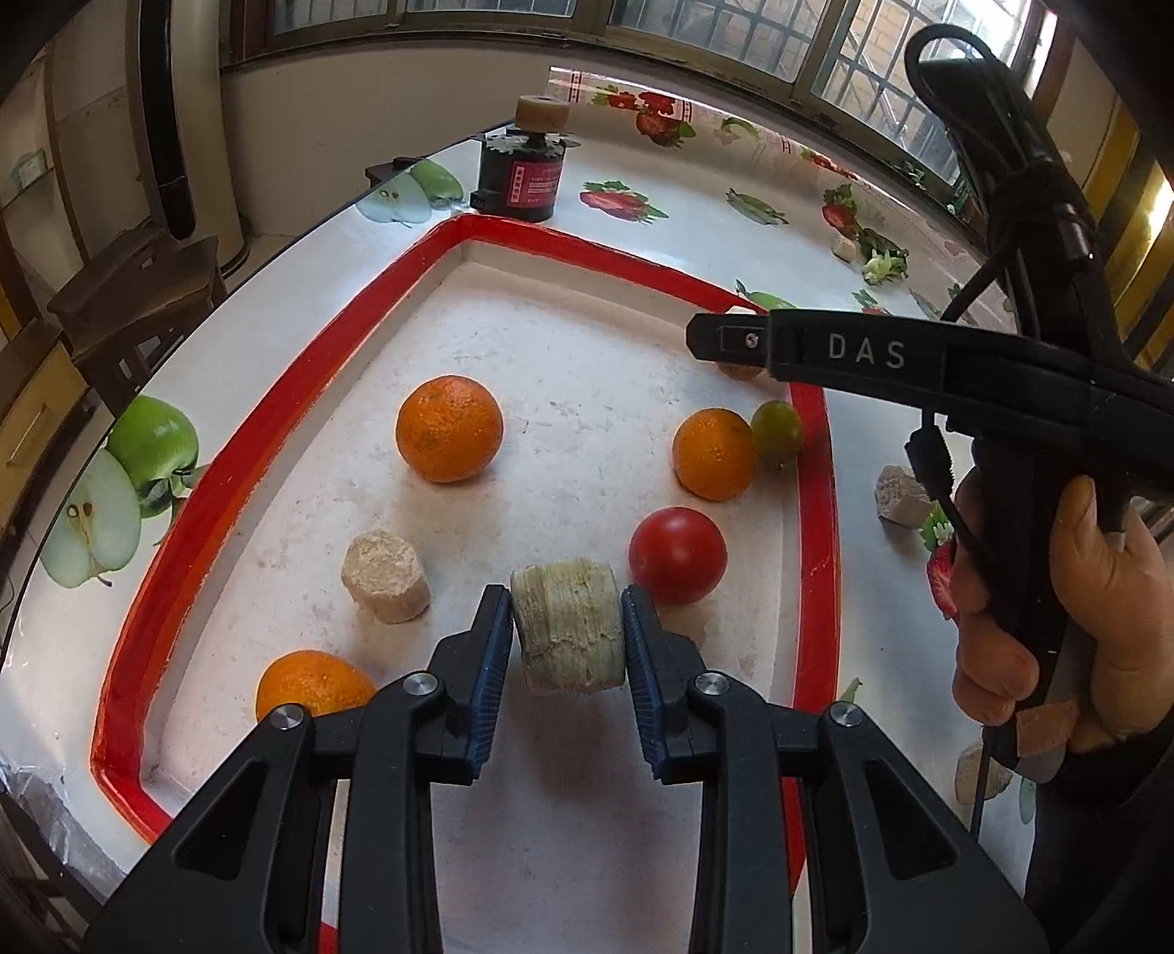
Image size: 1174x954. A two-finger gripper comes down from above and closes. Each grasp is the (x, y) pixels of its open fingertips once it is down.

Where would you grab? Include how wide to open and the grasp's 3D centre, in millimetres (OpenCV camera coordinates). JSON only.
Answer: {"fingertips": [[324, 616], [451, 554]], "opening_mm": 46, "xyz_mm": [-54, 32, 129]}

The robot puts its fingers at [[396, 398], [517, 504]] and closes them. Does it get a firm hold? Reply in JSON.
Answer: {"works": true}

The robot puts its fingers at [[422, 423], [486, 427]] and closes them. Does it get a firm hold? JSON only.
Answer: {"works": false, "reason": "too_narrow"}

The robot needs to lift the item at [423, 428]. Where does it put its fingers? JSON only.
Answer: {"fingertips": [[371, 452], [532, 446]]}

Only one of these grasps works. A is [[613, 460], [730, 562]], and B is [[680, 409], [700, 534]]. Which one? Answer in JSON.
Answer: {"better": "B", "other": "misses"}

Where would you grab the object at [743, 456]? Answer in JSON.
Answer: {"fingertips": [[651, 424], [759, 514]]}

